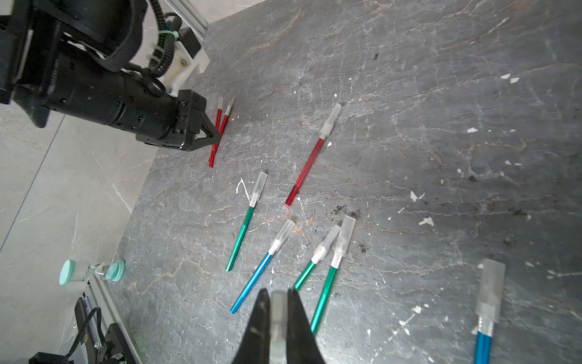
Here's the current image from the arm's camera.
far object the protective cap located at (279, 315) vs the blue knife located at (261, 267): The blue knife
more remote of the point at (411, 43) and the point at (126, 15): The point at (411, 43)
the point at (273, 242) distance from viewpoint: 26.3 cm
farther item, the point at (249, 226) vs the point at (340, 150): The point at (249, 226)
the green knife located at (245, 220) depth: 30.3 cm
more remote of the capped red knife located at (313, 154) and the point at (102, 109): The capped red knife located at (313, 154)
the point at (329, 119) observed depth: 26.5 cm
